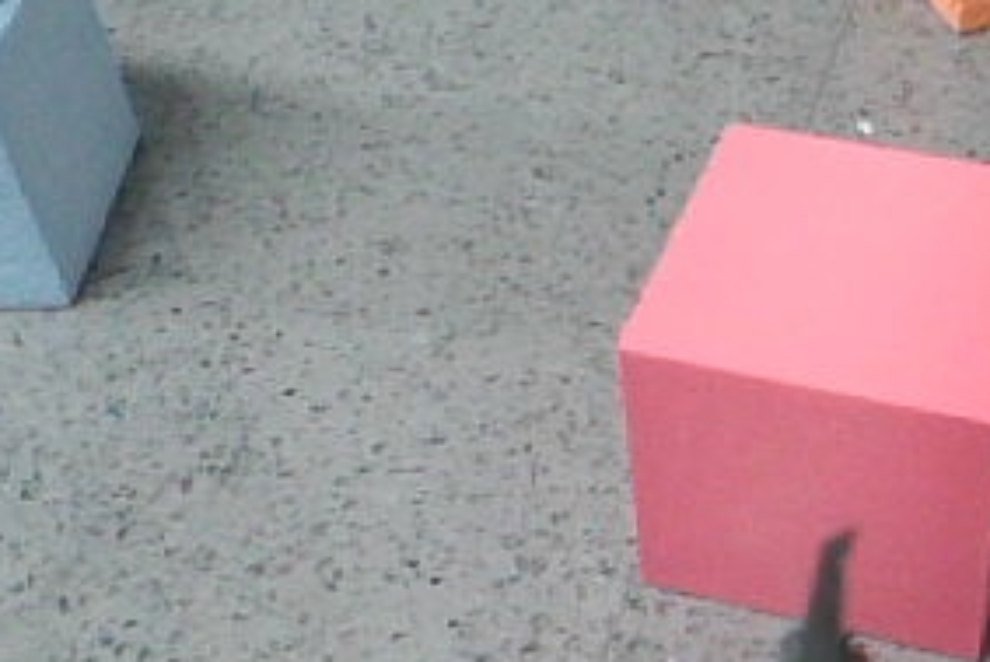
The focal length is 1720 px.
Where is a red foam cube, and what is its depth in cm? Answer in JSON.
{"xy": [834, 345], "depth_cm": 26.6}
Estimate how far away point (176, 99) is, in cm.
41.9
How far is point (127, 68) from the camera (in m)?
0.429
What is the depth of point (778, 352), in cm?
26.5
